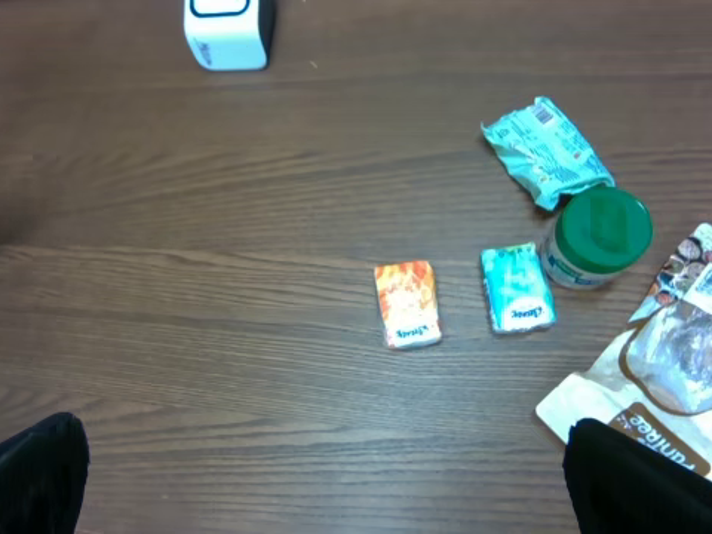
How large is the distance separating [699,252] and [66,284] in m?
0.627

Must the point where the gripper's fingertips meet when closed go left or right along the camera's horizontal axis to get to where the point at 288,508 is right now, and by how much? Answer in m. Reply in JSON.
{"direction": "left", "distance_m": 0.057}

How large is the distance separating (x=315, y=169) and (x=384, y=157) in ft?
0.249

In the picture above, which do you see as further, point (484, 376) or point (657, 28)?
point (657, 28)

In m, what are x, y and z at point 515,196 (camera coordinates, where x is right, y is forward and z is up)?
(0.156, 0.477, 0.069)

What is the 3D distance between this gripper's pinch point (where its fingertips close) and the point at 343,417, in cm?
36.4

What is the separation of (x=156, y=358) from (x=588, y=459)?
472mm

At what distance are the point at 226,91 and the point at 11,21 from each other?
0.381 m

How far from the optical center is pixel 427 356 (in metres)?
0.447

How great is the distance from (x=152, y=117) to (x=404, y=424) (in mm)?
458

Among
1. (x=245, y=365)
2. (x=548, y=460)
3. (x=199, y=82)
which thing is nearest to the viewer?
(x=548, y=460)

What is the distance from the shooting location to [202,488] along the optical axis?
44.3 centimetres

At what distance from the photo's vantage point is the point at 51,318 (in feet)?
1.701

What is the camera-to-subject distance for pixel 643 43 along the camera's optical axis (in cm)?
50.2

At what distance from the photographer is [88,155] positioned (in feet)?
1.885

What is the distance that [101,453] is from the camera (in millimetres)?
467

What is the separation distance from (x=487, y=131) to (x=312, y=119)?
7.51 inches

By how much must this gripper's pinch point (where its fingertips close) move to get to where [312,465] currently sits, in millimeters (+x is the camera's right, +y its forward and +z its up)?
(-36, 340, -145)

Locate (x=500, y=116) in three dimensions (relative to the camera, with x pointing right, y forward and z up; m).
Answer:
(0.149, 0.504, 0.156)

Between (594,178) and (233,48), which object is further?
(233,48)

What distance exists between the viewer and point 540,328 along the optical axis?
43.9cm

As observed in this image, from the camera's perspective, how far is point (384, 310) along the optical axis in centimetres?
43.7

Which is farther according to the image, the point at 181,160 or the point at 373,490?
the point at 181,160

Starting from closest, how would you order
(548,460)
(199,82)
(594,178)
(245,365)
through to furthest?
(548,460)
(594,178)
(245,365)
(199,82)

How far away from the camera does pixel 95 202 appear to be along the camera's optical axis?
0.553m

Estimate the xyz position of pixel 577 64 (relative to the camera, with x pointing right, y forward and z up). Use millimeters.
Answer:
(231, 507, 211)

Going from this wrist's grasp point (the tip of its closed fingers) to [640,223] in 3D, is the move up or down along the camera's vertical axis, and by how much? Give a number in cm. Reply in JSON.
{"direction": "up", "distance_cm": 6.8}
